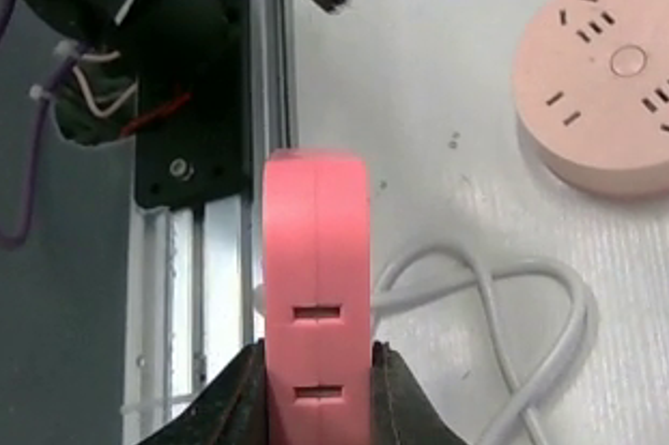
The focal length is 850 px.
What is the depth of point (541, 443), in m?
0.343
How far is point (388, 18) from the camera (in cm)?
45.0
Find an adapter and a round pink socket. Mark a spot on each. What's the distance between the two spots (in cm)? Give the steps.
Adapter: at (317, 274), depth ≈ 12.9 cm
Round pink socket: at (642, 76), depth ≈ 34.8 cm
Offset in the image plane ≈ 14.7 cm
Depth offset = 34.8 − 12.9 = 21.9 cm
Distance = √(offset in the image plane² + depth offset²) = √(14.7² + 21.9²) = 26.4 cm
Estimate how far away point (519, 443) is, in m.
0.350
